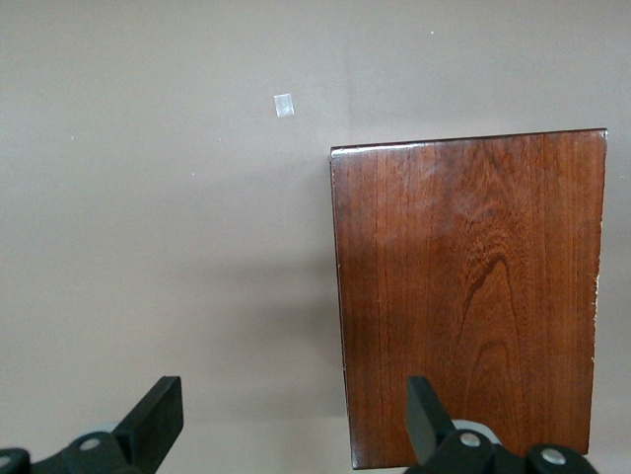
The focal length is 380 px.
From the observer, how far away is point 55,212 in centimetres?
57.9

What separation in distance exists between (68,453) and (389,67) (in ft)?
1.822

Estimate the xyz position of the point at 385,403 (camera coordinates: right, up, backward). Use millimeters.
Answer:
(70, -170, -399)

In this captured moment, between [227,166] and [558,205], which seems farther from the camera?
[227,166]

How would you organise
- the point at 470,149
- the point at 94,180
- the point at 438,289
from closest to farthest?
the point at 470,149
the point at 438,289
the point at 94,180

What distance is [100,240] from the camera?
23.08 inches

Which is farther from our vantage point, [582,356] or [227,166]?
[227,166]

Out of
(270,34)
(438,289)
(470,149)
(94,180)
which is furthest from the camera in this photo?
(94,180)

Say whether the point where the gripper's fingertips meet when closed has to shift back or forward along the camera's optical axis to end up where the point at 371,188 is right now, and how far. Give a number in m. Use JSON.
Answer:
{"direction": "forward", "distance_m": 0.197}

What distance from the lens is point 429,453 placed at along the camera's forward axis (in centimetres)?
11.7

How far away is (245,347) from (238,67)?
0.423m

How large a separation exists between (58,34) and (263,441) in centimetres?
69.6

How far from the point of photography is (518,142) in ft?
1.159

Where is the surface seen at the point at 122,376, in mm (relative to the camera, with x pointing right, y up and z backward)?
(-323, -223, -625)

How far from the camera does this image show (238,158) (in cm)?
56.2

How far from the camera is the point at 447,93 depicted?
542mm

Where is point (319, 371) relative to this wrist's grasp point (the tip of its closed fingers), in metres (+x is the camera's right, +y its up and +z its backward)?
(0.013, -0.150, -0.456)

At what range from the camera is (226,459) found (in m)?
0.650

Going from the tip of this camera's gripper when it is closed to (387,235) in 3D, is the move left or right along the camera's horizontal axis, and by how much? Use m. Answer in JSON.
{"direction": "right", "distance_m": 0.077}

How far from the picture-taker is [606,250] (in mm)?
581

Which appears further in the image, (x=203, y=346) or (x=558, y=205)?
(x=203, y=346)

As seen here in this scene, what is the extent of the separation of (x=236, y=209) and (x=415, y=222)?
0.303 meters

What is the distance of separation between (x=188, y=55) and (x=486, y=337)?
527 millimetres

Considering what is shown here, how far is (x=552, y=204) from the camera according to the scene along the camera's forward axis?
36.3 cm

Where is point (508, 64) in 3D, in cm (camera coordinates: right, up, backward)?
(26.8, 24.9, -53.4)

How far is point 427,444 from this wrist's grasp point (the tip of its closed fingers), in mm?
63

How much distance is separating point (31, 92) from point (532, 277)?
27.51 inches
